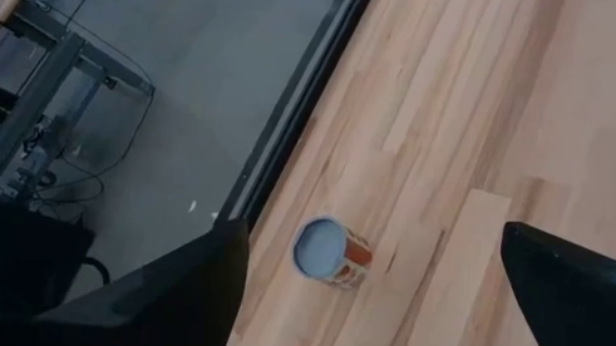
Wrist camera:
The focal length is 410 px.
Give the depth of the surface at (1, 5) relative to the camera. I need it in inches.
It's about 81.5 in away.
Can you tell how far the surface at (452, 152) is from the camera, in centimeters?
The depth is 42.9 cm.
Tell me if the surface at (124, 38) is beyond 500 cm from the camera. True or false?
false
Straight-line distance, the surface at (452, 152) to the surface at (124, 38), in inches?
Approximately 143.6 in.
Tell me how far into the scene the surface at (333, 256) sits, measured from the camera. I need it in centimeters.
Approximately 39.1 cm.
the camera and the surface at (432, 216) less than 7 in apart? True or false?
false
